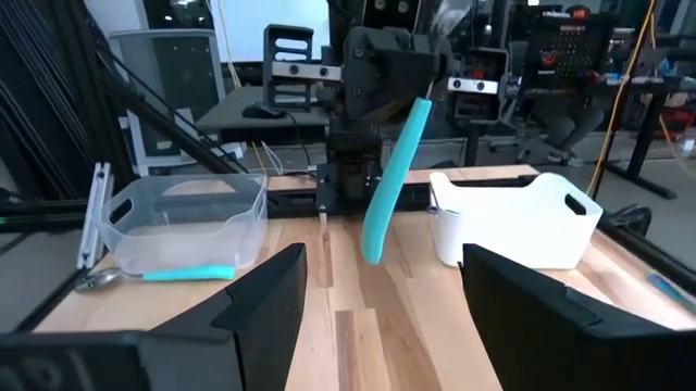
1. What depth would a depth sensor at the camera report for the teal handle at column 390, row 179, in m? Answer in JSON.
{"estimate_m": 0.21}
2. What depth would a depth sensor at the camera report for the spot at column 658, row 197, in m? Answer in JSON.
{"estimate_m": 2.49}
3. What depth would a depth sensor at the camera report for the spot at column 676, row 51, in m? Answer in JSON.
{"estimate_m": 3.31}
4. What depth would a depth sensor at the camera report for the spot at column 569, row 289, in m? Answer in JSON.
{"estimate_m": 0.07}
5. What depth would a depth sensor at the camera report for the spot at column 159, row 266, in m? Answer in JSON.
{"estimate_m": 0.44}
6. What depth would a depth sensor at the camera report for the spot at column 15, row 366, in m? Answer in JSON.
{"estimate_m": 0.04}
